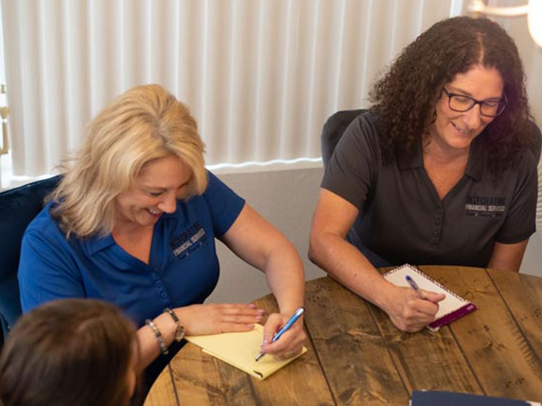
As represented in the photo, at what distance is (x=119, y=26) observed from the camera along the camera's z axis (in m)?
2.89

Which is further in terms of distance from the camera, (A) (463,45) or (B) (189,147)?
(A) (463,45)

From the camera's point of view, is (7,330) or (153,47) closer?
(7,330)

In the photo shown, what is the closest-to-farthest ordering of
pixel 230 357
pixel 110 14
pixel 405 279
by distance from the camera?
pixel 230 357 < pixel 405 279 < pixel 110 14

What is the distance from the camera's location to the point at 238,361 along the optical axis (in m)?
1.91

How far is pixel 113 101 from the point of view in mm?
2051

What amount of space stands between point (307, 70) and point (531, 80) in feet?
3.29

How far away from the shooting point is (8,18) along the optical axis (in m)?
2.74

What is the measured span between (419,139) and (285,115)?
0.83 metres

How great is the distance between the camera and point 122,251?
208 centimetres

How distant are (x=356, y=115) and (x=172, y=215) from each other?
0.88 metres

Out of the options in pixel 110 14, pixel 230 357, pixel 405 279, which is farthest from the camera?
pixel 110 14

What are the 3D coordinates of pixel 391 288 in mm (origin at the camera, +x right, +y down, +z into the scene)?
(300, 212, 2165)

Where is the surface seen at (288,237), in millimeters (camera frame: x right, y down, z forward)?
(67, 136, 3413)

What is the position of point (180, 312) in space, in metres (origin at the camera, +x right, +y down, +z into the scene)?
(-0.21, 0.26, 2.03)

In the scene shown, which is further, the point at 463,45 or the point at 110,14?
the point at 110,14

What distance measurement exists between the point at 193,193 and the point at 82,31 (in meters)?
0.96

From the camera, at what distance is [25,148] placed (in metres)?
2.93

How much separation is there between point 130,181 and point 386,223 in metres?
0.91

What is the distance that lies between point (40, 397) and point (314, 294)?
1095mm

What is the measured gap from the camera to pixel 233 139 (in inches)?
126

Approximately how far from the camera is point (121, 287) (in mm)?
2096

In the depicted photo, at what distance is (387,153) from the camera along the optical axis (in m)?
2.51
